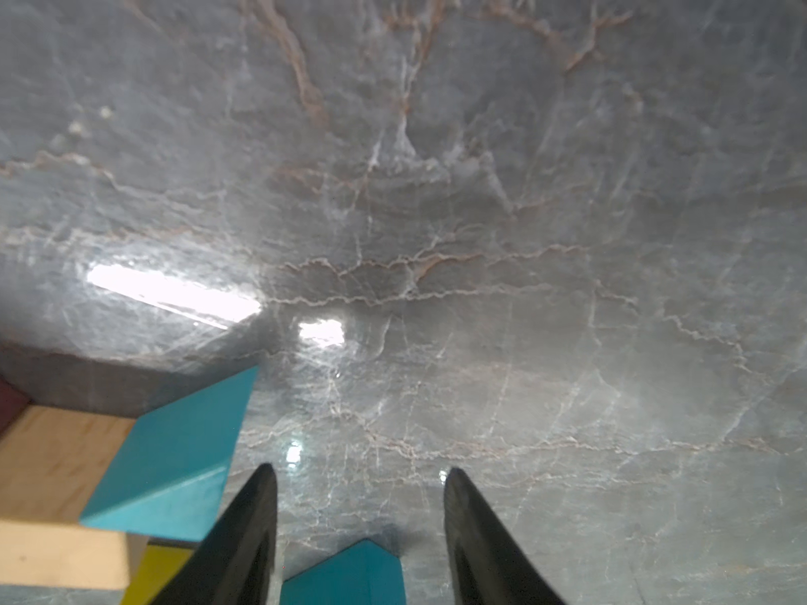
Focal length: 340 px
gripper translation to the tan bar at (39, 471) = 8.0 centimeters to the left, 1.3 centimeters up, 0.5 centimeters back
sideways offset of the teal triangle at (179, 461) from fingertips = 4.3 centimeters to the left
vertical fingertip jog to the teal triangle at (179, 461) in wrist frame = 1.8 centimeters up
